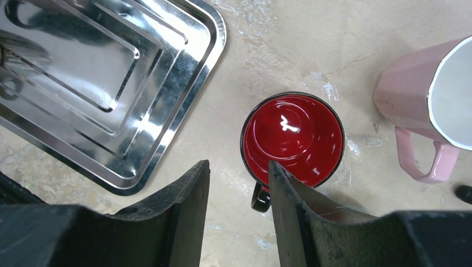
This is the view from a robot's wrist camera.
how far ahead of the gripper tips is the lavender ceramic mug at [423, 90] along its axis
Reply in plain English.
Only counting the approach direction, the lavender ceramic mug at [423, 90] is forward of the fingertip plane by 0.057 m.
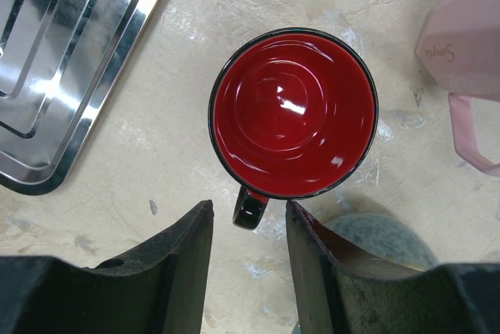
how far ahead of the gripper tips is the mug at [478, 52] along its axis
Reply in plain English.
Only counting the approach direction, the mug at [478, 52] is forward of the fingertip plane by 0.061 m.
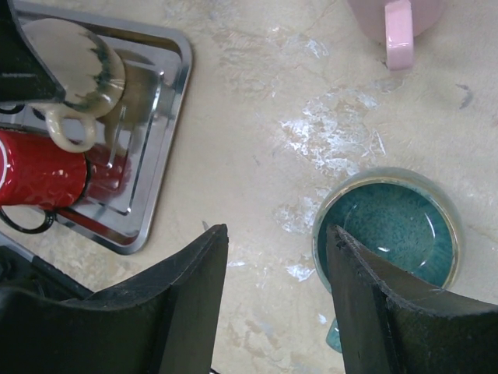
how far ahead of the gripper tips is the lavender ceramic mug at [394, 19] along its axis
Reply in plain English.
Only counting the approach direction, the lavender ceramic mug at [394, 19] is forward of the fingertip plane by 0.124 m.
